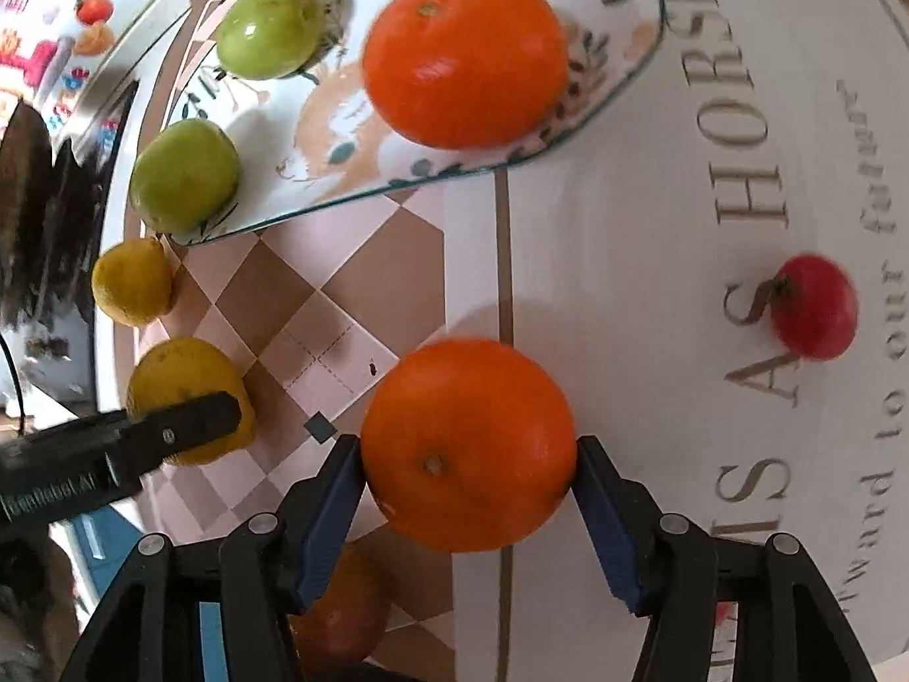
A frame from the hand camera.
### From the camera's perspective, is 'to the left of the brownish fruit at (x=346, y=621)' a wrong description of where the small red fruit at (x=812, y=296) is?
yes

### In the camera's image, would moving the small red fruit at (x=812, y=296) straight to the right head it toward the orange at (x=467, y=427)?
no

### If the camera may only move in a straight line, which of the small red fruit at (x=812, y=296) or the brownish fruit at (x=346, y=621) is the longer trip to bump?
the brownish fruit

